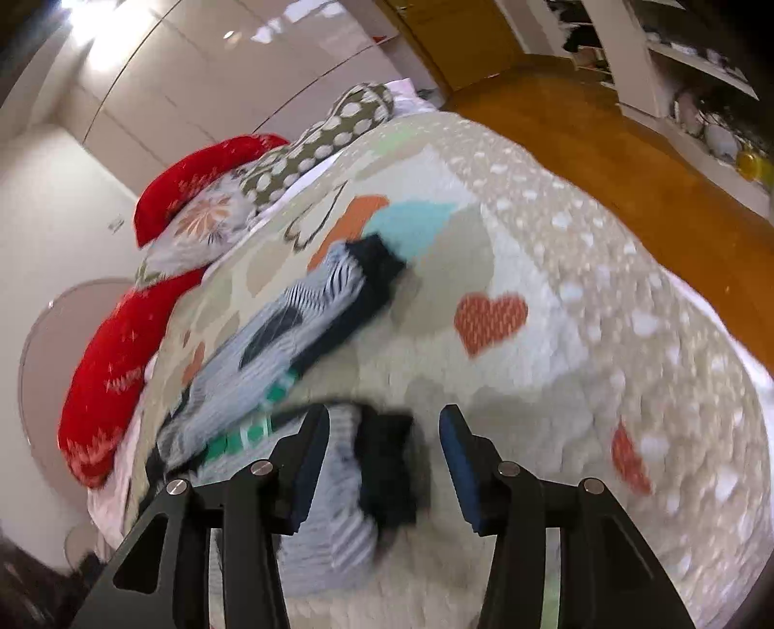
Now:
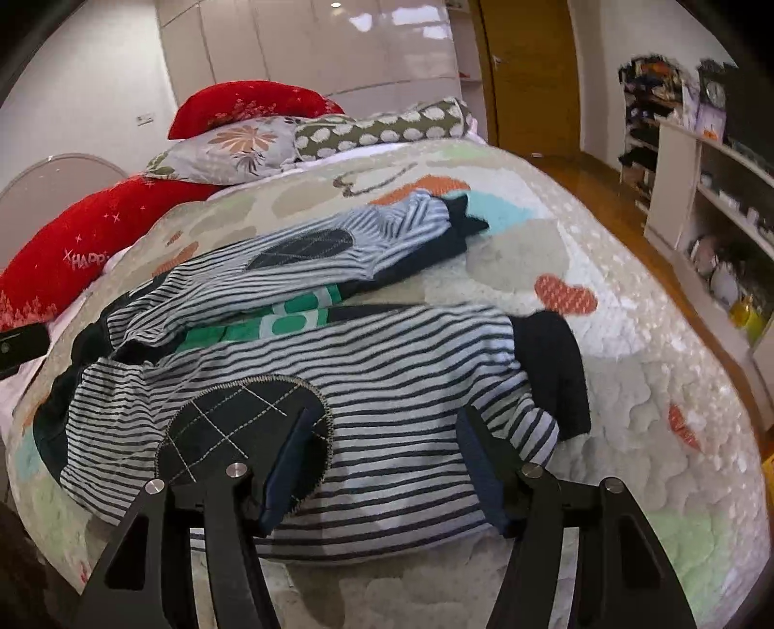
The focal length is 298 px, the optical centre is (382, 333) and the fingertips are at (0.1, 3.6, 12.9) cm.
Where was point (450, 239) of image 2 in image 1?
[369, 295]
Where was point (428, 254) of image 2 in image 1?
[355, 316]
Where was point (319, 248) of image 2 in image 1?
[282, 330]
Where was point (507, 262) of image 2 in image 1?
[430, 292]
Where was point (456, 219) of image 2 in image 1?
[370, 270]
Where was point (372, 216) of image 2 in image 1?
[308, 287]
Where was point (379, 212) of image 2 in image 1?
[311, 282]
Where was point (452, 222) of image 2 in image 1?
[366, 276]
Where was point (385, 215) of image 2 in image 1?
[315, 284]
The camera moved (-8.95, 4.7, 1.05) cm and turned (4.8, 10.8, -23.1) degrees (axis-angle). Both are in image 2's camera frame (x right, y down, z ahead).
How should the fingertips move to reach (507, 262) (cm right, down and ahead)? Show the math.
Match in image 1: (430, 292)
Lens distortion: too large to triangulate
Depth ≈ 19.3 cm
Right of the camera ≈ 8.8 cm
Down from the camera ≈ -5.0 cm
From the fingertips = (right, down, depth) - fingertips = (8.8, -5.0, 19.3) - (0.1, 3.6, 12.9) = (8.7, -8.6, 6.4) cm
Is that point where the fingertips would close? no
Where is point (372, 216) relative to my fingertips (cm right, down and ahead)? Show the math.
Match in image 1: (308, 287)
Lens distortion: small
Without the rotation = (308, 287) rotated by (-4.8, -10.8, 23.1) degrees = (269, 272)
Shift in x = 269 - 372 = -103 px
Pixels from centre = 269 - 382 = -113 px
Depth = (focal length * move right - pixels from centre * move ahead) / shift = (298 * (-8.95) - (-113) * 1.05) / (-103) = (-2667.1 - (-118.65)) / (-103) = -2548.45 / (-103) = 24.7 cm
Right of the camera ≈ -0.8 cm
Down from the camera ≈ -10.3 cm
From the fingertips = (right, down, depth) - fingertips = (-0.8, -10.3, 24.7) - (0.1, 3.6, 12.9) = (-0.9, -13.9, 11.8) cm
Is that point where the fingertips would close? no
